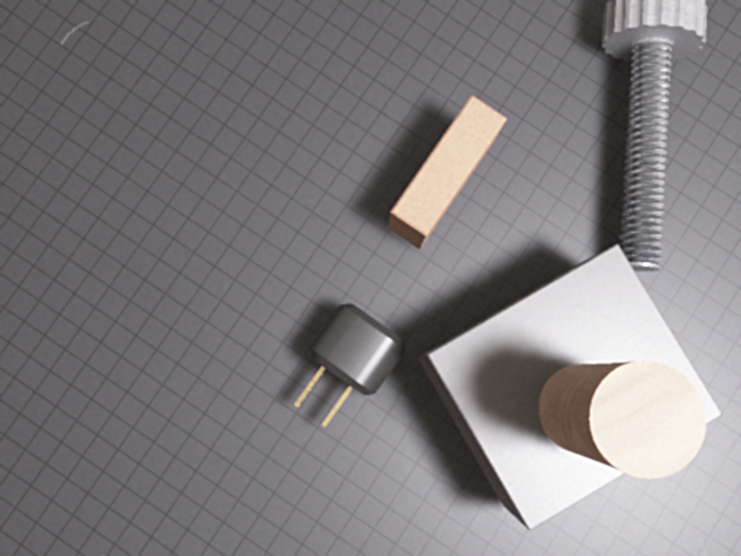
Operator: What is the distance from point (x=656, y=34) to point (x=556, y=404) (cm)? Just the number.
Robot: 15.4
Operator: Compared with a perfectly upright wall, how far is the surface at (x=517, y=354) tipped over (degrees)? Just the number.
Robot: 90
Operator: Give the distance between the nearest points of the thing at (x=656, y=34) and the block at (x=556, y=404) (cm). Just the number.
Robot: 0.7
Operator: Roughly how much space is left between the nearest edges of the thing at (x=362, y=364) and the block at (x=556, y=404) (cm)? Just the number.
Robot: 0.6
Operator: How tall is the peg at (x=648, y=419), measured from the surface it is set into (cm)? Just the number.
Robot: 6.4
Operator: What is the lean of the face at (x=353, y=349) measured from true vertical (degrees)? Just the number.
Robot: 90
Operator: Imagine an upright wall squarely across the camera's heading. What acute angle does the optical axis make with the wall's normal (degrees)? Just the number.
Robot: 83
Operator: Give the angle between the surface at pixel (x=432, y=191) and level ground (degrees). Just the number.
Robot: 0
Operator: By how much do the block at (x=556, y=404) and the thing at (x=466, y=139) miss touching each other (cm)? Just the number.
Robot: 3.7
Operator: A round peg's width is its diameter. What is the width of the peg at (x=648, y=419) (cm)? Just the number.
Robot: 3.0
